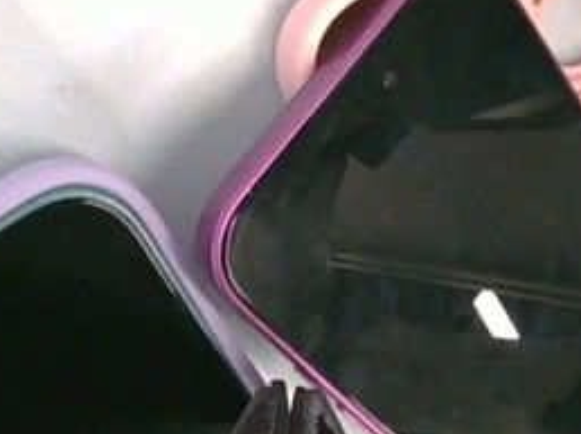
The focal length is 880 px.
Query: How far from the camera would you say point (552,414) is?
[A] 92 cm
[B] 18 cm
[C] 53 cm
[D] 31 cm
Result: B
Query: Distance of point (118,70) from the lens?
[A] 14 cm
[B] 10 cm
Result: A
Query: Camera-to-point (433,68) range?
[A] 27 cm
[B] 8 cm
[C] 15 cm
[D] 48 cm
Result: C
Query: 39 cm — is point (417,320) closer than that to the camera?
[A] No
[B] Yes
Result: B
Query: please estimate depth for point (327,336)
[A] 37 cm
[B] 9 cm
[C] 23 cm
[D] 15 cm
Result: D
Query: is point (84,426) closer than 20 cm to the camera
[A] No
[B] Yes
Result: B
